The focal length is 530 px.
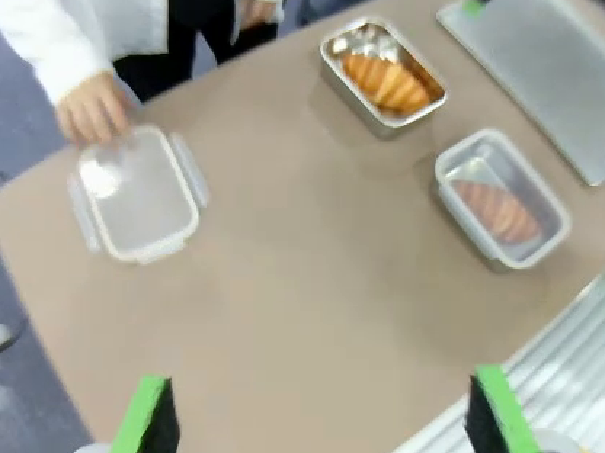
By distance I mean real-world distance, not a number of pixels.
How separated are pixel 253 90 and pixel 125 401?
477 millimetres

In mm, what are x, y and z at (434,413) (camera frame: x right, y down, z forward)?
(165, 236, 623)

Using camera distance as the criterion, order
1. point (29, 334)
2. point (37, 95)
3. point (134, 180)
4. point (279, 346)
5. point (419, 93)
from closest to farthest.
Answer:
1. point (279, 346)
2. point (134, 180)
3. point (419, 93)
4. point (29, 334)
5. point (37, 95)

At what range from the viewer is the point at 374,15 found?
0.858 m

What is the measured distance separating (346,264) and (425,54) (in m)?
0.397

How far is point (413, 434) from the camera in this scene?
61.1 cm

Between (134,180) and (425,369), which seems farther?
(134,180)

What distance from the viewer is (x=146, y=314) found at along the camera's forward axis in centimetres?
64.1

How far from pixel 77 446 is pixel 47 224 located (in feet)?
3.311

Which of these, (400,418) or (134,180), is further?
(134,180)

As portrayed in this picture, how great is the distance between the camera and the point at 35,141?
5.598 feet

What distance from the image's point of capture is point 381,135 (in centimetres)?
75.6

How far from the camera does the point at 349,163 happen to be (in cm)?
74.2

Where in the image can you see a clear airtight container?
(557, 211)

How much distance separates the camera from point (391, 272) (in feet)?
2.255

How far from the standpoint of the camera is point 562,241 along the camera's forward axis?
2.385 feet

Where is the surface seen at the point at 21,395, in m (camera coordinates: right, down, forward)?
(-0.870, 0.514, 1.409)

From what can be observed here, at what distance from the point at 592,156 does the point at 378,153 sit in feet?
1.238
